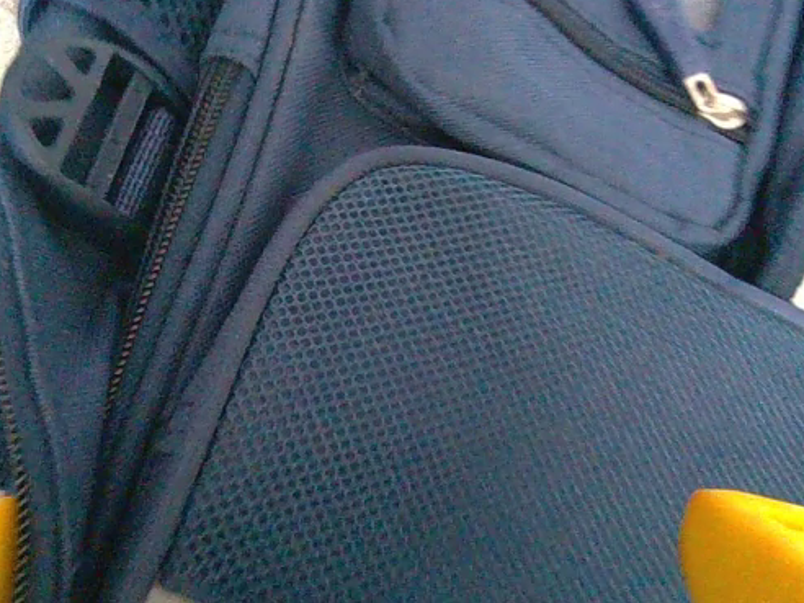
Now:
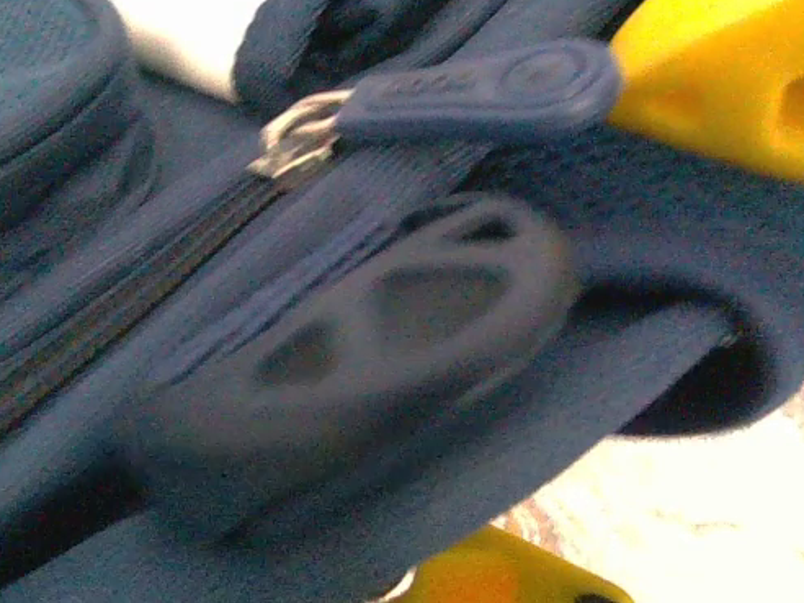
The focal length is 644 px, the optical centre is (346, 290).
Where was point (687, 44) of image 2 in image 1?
moved
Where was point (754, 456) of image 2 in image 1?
out of view
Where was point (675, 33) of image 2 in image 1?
moved
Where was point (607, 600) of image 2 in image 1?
on the gripper
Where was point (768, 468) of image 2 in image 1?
out of view
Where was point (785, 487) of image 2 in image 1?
out of view
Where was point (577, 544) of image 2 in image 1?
out of view
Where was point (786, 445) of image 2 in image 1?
out of view
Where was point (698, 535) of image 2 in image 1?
out of view
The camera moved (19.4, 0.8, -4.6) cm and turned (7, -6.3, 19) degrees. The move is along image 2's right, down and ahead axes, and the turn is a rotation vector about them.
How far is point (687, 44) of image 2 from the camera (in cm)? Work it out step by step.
Match in image 1: it moved, so can't triangulate
Depth by eye ≈ 6.0 cm
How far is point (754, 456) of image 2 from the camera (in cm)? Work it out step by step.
Match in image 1: out of view, so can't triangulate
Depth by eye ≈ 24.6 cm
